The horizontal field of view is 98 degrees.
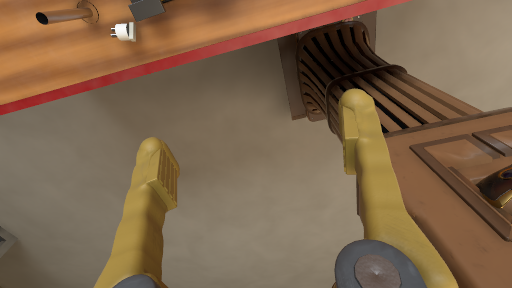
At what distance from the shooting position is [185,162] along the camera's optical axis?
5.436 feet

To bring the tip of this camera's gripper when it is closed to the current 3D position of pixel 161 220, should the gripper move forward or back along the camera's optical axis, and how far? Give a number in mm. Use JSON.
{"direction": "back", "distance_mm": 33}

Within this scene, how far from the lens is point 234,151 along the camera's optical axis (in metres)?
1.61

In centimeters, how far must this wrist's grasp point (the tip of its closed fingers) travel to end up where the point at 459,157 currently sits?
36.8

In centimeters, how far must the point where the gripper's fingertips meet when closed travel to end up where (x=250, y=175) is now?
162.6

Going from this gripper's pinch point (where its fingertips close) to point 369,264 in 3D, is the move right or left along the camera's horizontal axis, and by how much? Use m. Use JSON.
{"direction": "right", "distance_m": 0.029}

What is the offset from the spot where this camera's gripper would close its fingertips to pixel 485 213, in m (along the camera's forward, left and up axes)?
(0.128, -0.273, -0.088)

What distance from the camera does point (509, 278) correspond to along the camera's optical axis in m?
0.21

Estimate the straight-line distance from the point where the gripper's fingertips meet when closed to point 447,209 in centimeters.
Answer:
30.0

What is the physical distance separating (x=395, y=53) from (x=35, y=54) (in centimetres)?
149.2

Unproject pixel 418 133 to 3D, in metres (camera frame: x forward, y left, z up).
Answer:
(0.412, -0.299, 0.019)

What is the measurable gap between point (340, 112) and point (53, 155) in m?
2.10

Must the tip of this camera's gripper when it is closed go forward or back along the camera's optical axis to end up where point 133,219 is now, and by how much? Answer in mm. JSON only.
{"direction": "back", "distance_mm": 48}

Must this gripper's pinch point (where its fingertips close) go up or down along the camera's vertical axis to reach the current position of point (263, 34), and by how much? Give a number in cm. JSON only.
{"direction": "up", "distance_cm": 20.4}

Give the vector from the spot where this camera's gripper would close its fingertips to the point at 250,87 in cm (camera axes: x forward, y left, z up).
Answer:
(120.6, 3.0, 33.3)

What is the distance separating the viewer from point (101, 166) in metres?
1.66

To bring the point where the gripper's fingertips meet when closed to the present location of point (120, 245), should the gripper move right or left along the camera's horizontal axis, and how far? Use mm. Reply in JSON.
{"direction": "left", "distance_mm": 45}

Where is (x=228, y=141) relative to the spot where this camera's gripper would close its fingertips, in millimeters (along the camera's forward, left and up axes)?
(1423, 189, 11)

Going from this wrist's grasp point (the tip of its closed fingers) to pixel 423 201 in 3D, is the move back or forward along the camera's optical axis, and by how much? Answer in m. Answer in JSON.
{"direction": "forward", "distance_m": 0.166}

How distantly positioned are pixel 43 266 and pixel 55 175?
5.030 ft
